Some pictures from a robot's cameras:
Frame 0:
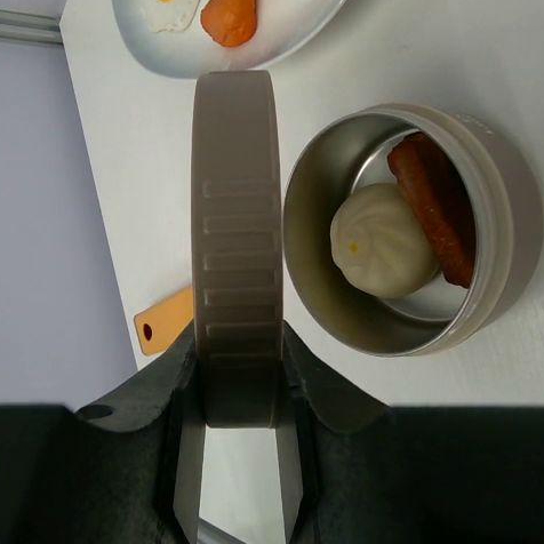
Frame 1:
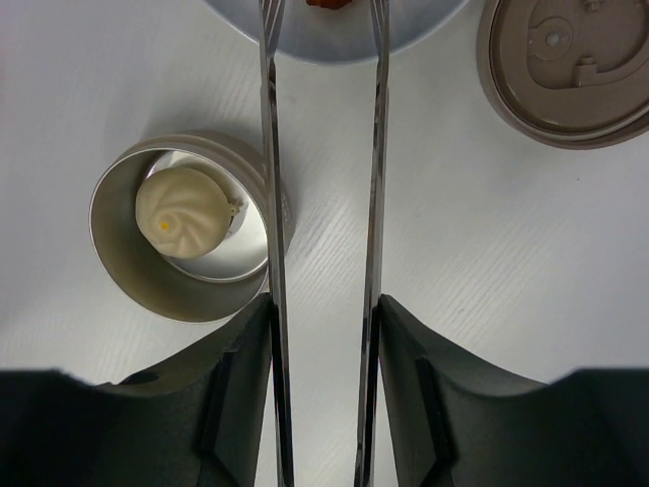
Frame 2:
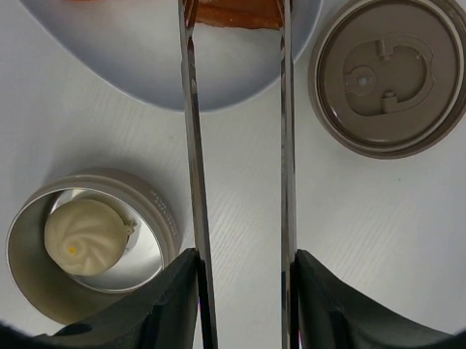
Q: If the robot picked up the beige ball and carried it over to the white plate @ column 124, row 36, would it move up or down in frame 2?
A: up
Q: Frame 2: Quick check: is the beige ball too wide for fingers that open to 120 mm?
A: no
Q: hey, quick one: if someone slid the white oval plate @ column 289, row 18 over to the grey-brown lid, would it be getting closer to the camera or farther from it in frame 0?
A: closer
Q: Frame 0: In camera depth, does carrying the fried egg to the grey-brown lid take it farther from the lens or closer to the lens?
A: closer
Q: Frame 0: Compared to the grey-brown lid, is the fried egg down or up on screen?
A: up
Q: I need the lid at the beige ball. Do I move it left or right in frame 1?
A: left
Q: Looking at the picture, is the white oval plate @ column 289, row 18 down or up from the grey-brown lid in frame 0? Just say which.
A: up
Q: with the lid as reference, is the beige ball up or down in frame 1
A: down
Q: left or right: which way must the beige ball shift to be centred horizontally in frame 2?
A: right
